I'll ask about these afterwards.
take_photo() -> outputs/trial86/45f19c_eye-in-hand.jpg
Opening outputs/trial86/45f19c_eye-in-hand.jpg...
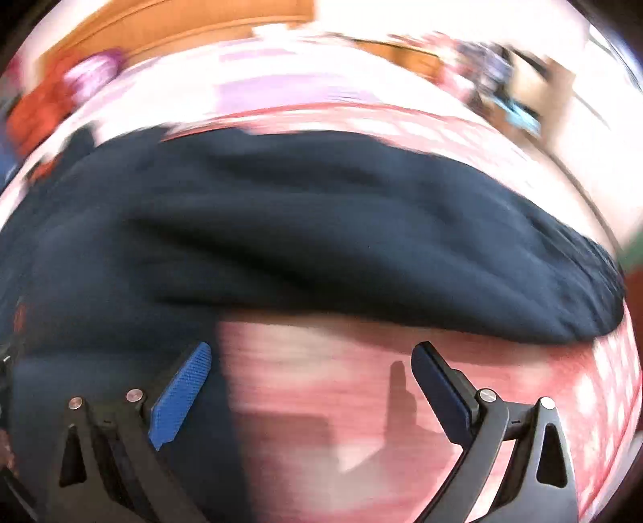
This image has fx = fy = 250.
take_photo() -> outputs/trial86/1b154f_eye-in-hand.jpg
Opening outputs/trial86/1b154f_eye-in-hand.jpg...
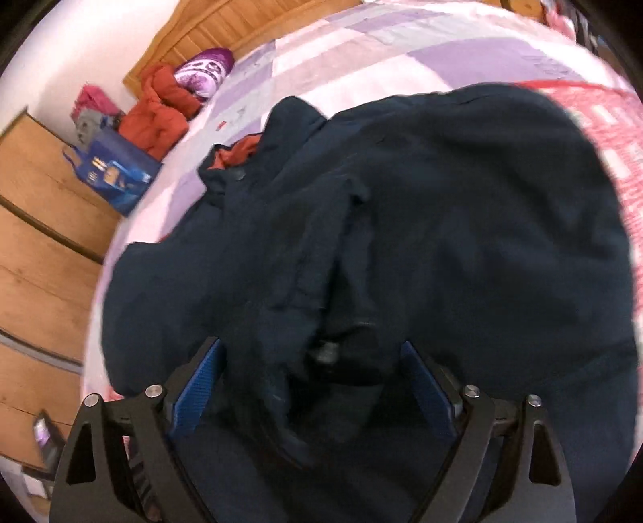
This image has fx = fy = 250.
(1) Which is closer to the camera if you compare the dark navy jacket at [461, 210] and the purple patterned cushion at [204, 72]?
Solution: Going with the dark navy jacket.
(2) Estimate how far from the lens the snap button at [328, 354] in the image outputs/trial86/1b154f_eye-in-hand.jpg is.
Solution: 126 millimetres or so.
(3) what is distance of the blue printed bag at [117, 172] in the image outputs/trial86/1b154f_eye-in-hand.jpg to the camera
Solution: The blue printed bag at [117, 172] in the image outputs/trial86/1b154f_eye-in-hand.jpg sits about 604 millimetres away.
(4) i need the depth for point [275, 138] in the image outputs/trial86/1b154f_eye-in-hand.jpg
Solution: Roughly 261 millimetres from the viewpoint.
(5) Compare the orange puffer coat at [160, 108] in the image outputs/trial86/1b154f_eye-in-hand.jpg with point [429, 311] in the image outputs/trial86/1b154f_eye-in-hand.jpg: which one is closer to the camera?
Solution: Point [429, 311] in the image outputs/trial86/1b154f_eye-in-hand.jpg, I think.
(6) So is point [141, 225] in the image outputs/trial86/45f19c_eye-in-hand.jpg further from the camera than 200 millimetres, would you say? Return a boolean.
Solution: False
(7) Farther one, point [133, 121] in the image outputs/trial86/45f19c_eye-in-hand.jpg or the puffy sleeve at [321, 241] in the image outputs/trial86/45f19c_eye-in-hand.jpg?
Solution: Point [133, 121] in the image outputs/trial86/45f19c_eye-in-hand.jpg is further away.
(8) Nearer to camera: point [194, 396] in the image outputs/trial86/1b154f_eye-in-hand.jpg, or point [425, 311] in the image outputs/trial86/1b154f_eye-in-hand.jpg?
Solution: Pretty sure it's point [194, 396] in the image outputs/trial86/1b154f_eye-in-hand.jpg.
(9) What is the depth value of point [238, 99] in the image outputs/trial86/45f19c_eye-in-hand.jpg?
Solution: 250 millimetres.
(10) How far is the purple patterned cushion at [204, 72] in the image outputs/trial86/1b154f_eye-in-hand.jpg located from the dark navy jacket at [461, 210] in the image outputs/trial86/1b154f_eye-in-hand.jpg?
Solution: Around 1266 millimetres, point to point.
